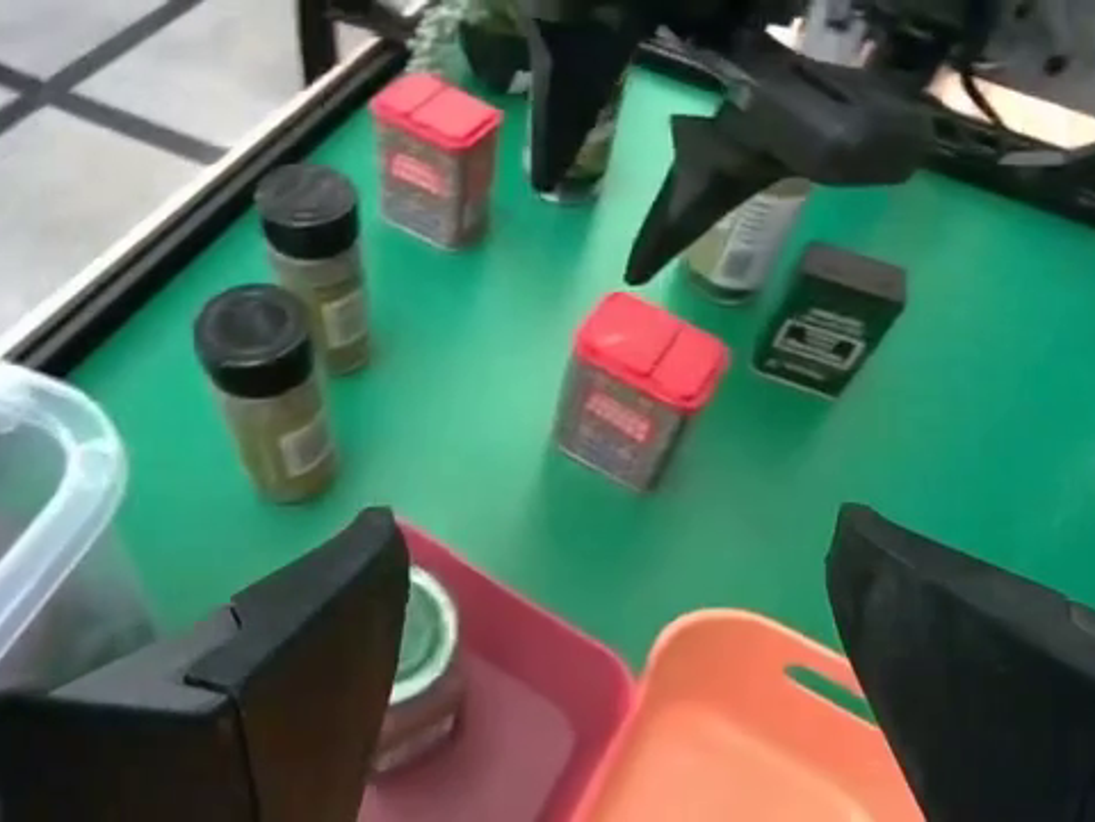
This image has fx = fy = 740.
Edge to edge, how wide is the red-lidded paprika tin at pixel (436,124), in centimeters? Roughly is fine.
about 7 cm
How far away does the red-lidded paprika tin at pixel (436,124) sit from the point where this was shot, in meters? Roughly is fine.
about 0.41 m
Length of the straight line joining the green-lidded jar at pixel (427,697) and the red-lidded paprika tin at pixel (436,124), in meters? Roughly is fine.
about 0.31 m
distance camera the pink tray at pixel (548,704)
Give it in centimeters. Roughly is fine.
about 32 cm
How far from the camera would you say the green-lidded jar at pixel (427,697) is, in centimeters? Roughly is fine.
about 22 cm
